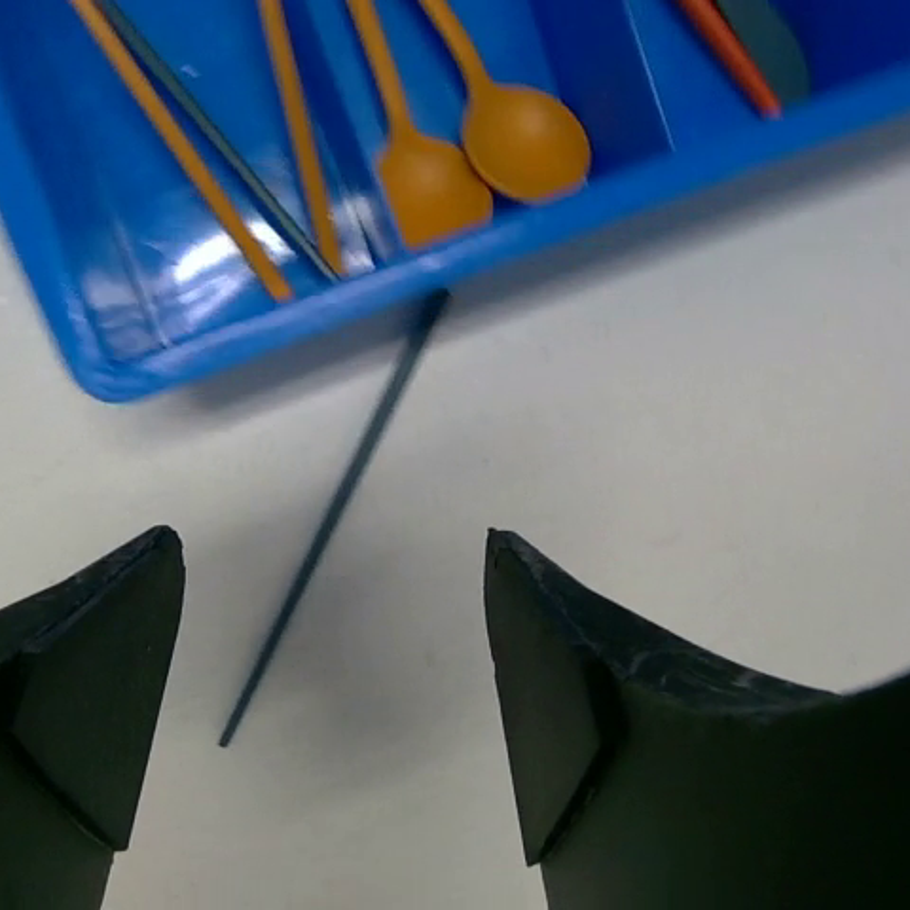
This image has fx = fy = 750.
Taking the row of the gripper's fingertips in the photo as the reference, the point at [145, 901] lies below it.
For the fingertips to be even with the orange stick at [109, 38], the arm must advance 16.6 cm.
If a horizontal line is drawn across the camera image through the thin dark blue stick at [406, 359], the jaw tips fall below it.
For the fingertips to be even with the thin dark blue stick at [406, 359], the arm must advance 11.8 cm.
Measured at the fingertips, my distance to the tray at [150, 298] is 14.6 cm.
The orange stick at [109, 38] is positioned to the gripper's left.
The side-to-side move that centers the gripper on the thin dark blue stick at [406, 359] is 2.2 cm right.
